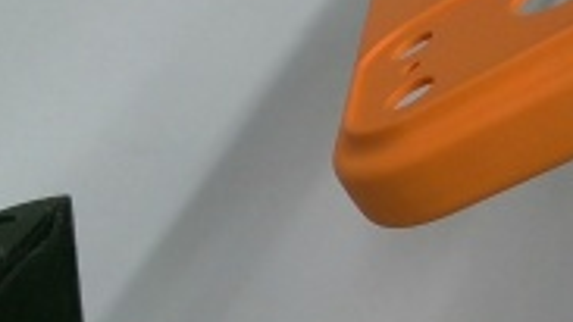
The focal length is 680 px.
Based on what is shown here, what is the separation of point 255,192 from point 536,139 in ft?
0.60

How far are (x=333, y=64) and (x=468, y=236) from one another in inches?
3.57

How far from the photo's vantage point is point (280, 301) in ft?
0.80

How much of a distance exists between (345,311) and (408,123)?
0.16 metres

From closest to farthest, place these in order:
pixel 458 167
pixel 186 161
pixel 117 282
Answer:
1. pixel 458 167
2. pixel 117 282
3. pixel 186 161

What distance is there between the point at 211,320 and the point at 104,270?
43mm

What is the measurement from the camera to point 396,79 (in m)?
0.11

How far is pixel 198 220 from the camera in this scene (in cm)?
25.5

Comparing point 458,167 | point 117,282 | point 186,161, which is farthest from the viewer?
point 186,161

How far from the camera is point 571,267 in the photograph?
257mm

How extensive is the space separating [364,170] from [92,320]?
17.0 cm

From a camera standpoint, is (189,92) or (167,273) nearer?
(167,273)

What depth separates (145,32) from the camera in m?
0.29

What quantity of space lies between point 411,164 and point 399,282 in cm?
16.7

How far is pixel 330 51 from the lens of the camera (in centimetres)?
29.3

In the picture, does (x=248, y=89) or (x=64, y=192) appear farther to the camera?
(x=248, y=89)

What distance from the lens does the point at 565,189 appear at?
0.890ft

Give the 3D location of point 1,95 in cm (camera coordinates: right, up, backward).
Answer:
(-11.2, 2.5, -27.3)

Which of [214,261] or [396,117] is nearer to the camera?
[396,117]

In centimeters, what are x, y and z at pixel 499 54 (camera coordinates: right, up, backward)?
(2.7, 1.4, -9.0)

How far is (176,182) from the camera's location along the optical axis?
26.1 centimetres

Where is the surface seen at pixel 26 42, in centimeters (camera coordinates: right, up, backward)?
(-10.6, 4.8, -28.5)

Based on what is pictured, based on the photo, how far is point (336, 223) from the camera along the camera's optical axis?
25.8 centimetres
